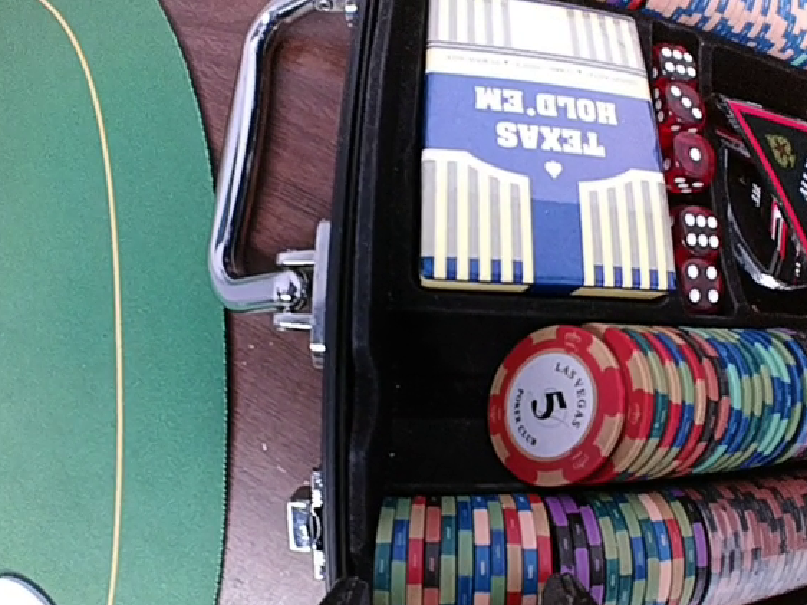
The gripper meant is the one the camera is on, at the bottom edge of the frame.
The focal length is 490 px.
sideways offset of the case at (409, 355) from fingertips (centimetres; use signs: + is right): -1.1
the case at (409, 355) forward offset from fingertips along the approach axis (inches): 1.9
